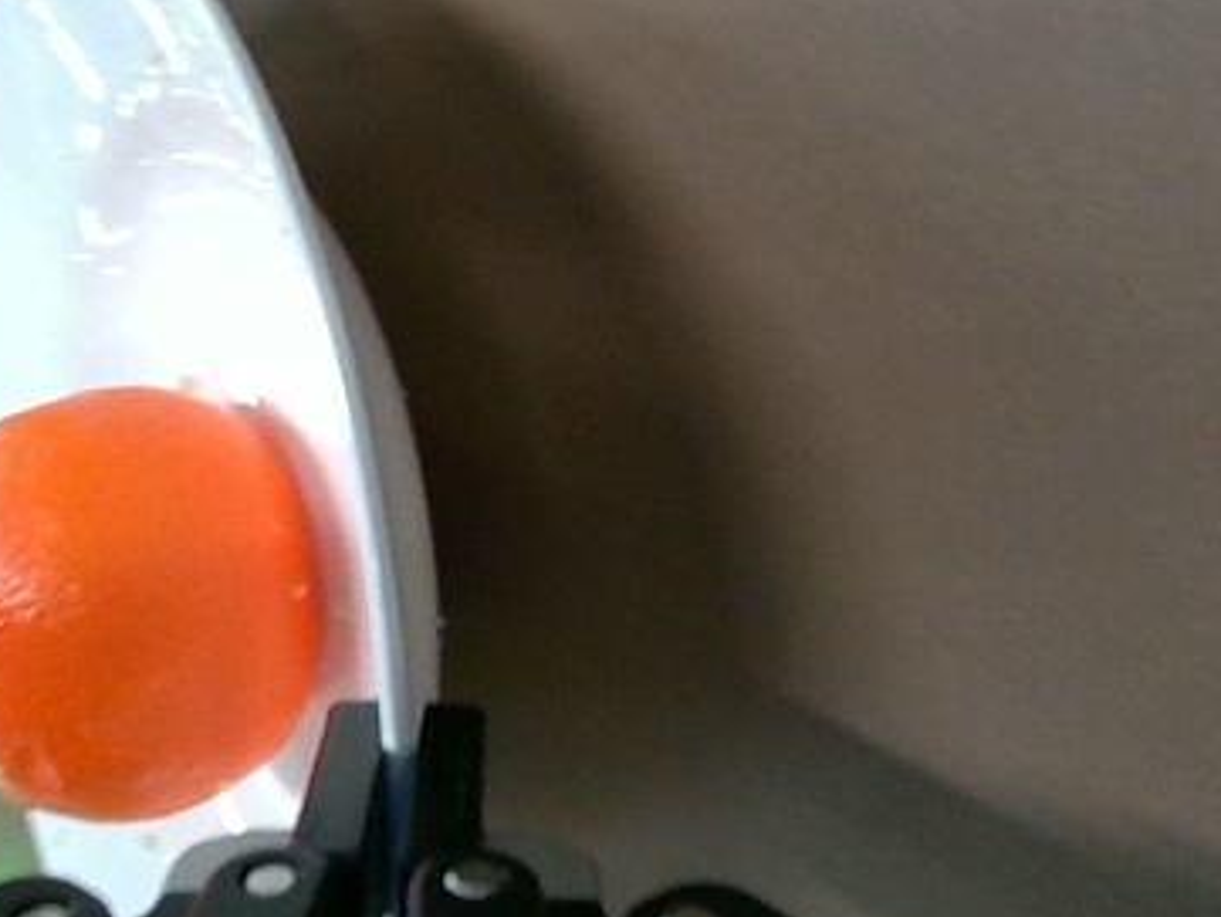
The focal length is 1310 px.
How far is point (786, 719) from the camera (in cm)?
17.4
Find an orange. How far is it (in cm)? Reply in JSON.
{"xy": [120, 583], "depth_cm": 19.4}
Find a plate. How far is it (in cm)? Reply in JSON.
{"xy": [140, 238], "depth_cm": 24.8}
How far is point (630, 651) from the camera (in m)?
0.19
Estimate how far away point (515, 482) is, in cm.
20.5
